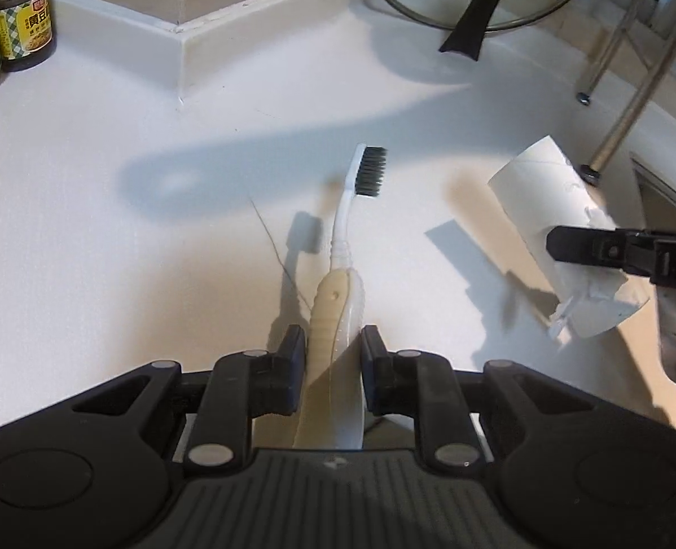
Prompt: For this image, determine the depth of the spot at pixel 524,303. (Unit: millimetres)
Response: 258 millimetres

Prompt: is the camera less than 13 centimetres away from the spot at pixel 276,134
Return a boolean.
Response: false

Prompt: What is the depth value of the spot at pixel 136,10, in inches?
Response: 10.2 inches

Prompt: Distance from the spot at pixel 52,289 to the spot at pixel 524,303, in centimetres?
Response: 28.2 centimetres

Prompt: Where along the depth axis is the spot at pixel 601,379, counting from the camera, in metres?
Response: 0.237 metres

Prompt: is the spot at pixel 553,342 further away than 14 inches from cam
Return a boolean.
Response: false

